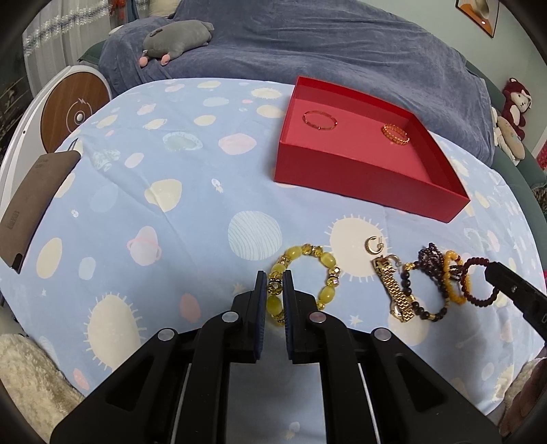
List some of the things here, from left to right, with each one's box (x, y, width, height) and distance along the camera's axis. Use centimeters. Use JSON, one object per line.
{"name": "red box", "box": [274, 77, 195, 145], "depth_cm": 17.4}
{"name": "gold ring", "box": [382, 124, 28, 21], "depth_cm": 33.1}

